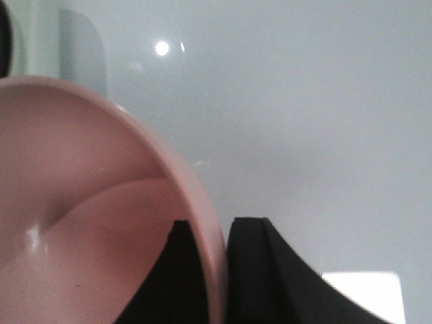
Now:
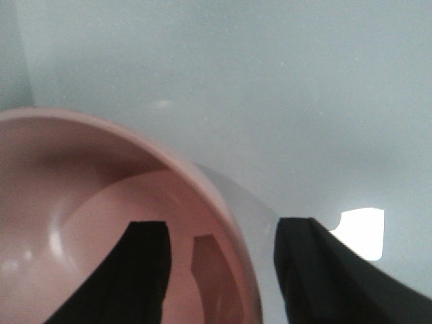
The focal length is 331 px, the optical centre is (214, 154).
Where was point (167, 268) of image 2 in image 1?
on the gripper
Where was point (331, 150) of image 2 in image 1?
[304, 212]
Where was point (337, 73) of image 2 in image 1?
[302, 164]
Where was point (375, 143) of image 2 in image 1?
[331, 207]
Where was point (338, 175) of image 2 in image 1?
[310, 229]
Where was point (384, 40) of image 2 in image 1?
[327, 145]
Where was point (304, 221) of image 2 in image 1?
on the gripper
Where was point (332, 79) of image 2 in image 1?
[299, 168]
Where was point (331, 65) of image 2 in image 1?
[298, 160]
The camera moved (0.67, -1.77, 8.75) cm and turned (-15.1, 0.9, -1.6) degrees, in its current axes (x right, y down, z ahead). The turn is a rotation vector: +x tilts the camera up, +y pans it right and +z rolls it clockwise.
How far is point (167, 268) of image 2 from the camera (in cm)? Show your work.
In image 1: it moves with the camera, so can't triangulate
Estimated depth ~ 10.4 cm
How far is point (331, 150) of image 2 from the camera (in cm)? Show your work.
In image 1: (304, 212)
Lens distortion: small
Without the rotation = (304, 212) rotated by (15.1, -0.9, 1.6) degrees = (297, 126)
Shift in x = 297 - 331 = -34 px
Pixels from centre = 297 - 214 = 83 px
Depth = (focal length * move right - pixels from centre * move ahead) / shift = (331 * 0.67 - 83 * 8.75) / (-34) = (221.77 - 726.25) / (-34) = -504.48 / (-34) = 14.8 cm
